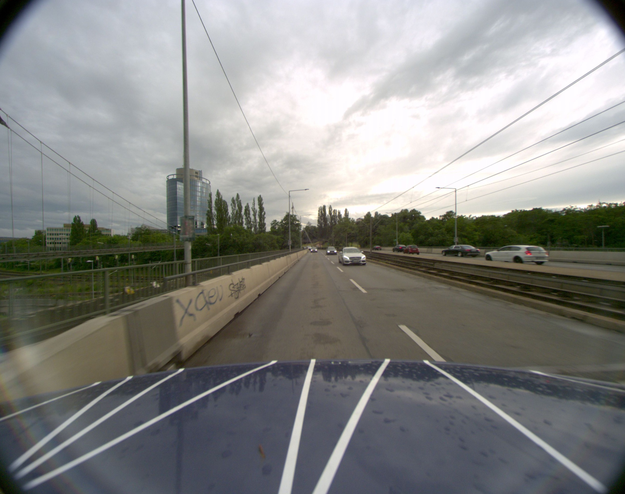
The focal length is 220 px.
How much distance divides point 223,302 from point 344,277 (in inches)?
341

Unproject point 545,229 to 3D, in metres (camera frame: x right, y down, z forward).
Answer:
(77.95, -6.83, 73.72)

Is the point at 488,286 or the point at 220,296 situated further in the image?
the point at 488,286

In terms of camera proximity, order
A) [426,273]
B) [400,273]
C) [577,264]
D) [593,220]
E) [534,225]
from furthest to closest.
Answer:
[534,225], [593,220], [577,264], [426,273], [400,273]

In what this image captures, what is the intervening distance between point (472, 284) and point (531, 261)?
29.3ft

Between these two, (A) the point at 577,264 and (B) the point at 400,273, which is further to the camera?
(A) the point at 577,264

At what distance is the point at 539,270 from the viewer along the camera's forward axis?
575 inches

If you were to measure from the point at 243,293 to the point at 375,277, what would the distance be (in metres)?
8.23

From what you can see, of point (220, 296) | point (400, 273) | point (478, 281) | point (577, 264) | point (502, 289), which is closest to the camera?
point (220, 296)

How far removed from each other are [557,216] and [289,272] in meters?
100

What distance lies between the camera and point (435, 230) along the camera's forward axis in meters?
70.1

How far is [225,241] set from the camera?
251 feet

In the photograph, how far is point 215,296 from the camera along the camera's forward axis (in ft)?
14.0

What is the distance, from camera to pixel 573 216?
222ft

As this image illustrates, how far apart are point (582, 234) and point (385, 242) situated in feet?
197

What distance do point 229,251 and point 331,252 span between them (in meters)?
48.8

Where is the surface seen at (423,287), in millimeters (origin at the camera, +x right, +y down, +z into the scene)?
(4518, 1553, 9073)

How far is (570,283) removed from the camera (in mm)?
9789

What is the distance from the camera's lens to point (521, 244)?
212 ft

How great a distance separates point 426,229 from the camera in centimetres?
6997

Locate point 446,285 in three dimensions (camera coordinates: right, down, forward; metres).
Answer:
(5.24, 1.42, 8.63)

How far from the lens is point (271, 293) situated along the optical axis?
802 cm

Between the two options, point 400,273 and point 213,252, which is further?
point 213,252
